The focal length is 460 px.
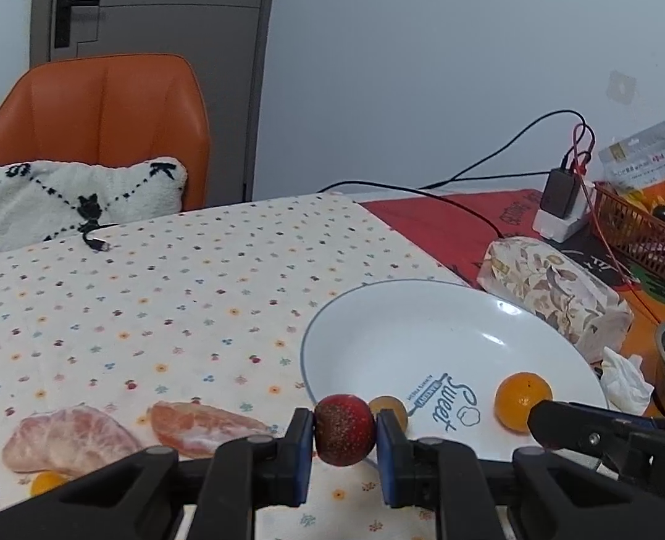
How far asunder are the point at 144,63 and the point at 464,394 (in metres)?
0.842

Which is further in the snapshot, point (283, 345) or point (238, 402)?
point (283, 345)

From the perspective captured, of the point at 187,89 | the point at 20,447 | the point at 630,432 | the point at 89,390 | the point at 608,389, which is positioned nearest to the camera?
the point at 630,432

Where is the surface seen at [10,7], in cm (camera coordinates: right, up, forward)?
(-103.3, 87.2, 102.4)

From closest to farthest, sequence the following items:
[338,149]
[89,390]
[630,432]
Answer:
[630,432] → [89,390] → [338,149]

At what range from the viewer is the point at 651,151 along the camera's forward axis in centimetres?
60.2

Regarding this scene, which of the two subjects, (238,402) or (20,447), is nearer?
(20,447)

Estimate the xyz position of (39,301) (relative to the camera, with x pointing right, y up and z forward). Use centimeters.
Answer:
(-25.0, -2.1, 33.5)

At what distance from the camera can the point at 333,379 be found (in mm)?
276

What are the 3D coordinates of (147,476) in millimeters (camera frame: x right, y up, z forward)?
(-38, -41, 81)

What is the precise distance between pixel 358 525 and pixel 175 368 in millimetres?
160

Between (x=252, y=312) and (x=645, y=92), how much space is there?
0.755 m

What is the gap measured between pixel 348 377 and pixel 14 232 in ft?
2.193

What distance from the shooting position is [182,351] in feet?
1.014

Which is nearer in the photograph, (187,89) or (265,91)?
(187,89)

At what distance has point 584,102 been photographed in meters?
0.739

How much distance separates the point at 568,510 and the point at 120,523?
0.247 feet

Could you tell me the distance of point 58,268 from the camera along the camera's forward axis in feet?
1.250

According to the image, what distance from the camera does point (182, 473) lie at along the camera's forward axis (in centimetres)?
9.2

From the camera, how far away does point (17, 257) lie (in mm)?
390

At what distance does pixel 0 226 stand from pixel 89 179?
182 mm

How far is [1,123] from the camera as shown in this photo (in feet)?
2.229

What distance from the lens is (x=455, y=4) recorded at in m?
0.923
